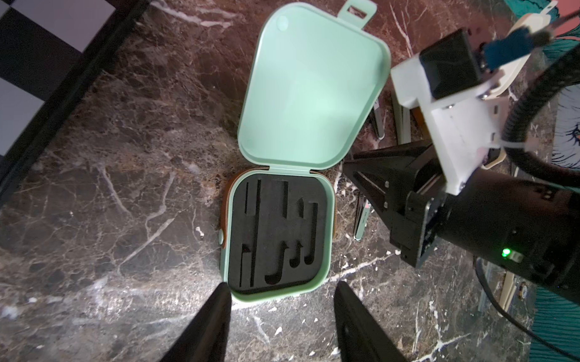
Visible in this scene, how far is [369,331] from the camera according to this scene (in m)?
0.07

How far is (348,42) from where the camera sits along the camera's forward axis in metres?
0.14

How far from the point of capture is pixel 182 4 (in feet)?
0.52

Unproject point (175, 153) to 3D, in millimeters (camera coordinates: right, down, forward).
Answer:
(-91, -21, 162)

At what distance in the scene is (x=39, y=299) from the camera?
0.13 metres

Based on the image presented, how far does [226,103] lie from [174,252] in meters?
0.12

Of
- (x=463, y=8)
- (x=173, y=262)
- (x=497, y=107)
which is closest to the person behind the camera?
(x=497, y=107)

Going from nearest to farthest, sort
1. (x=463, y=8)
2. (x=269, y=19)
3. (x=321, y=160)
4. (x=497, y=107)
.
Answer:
(x=269, y=19) → (x=497, y=107) → (x=321, y=160) → (x=463, y=8)

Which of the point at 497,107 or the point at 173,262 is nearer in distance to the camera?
the point at 497,107

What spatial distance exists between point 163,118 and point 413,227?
0.651ft

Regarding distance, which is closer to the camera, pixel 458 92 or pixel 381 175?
pixel 458 92

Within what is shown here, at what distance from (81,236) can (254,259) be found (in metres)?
0.12

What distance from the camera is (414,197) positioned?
0.471 ft

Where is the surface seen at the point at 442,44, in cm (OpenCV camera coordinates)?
(8.8, -7.3, 12.3)

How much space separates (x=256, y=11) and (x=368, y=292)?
318 millimetres

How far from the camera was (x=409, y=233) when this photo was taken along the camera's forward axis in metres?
0.16

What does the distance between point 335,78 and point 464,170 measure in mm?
105

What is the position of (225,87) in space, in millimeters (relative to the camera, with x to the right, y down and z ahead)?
(-56, -76, 177)

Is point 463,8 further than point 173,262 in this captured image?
Yes

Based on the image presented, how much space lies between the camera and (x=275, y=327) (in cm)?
21.6

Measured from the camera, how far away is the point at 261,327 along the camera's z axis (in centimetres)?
20.8

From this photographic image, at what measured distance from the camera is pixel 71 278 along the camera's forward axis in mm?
138

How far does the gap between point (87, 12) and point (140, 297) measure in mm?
178
